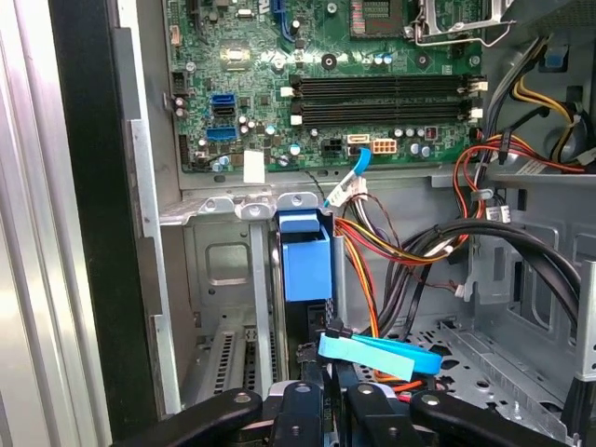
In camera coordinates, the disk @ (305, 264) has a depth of 7 in.
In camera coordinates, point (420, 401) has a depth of 4 in.
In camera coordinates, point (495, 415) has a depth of 4 in.
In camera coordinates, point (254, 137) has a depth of 12 in.
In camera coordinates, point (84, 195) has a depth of 5 in.
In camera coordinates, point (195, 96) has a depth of 11 in.
